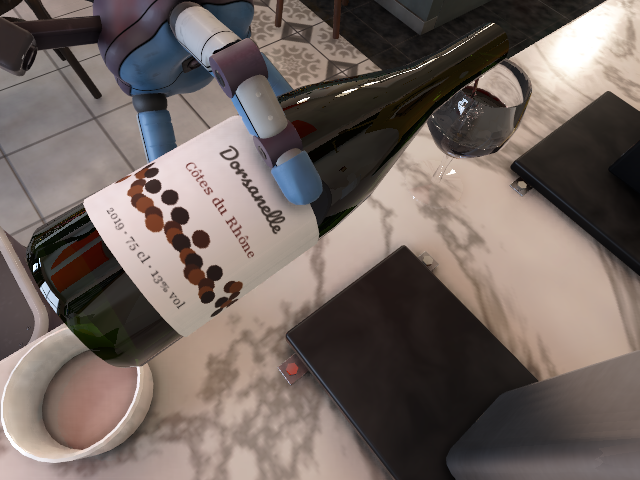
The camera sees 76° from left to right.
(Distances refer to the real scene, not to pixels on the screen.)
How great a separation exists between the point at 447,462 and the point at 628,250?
0.919 feet

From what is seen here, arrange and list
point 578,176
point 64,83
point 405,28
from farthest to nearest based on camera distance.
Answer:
point 405,28, point 64,83, point 578,176

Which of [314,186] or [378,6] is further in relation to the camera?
[378,6]

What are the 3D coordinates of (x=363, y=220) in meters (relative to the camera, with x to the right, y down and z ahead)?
(0.043, -0.019, 0.403)

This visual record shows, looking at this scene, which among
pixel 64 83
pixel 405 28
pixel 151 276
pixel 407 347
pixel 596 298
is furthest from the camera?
pixel 405 28

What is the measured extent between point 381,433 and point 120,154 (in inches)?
60.06

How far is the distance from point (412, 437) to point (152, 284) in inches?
8.93

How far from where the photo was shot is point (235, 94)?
165 mm

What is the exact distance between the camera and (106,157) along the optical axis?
4.943ft

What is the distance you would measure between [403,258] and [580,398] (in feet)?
0.63

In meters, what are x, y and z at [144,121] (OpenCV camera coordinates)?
(-0.102, -0.069, 0.237)

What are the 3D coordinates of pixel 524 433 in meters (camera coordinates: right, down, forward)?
(0.105, 0.099, 0.209)

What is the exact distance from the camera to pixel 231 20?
21.1 cm

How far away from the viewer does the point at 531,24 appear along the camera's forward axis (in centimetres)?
216.5

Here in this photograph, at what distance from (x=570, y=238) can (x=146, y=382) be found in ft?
1.35

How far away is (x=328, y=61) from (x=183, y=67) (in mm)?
1805

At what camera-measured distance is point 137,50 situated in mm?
196

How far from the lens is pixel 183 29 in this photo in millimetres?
179

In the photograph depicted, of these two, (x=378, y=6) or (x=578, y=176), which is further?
(x=378, y=6)

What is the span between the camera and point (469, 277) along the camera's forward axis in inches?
15.06

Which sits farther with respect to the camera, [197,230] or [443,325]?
[443,325]

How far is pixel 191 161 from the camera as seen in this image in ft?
0.60

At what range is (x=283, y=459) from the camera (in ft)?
0.97
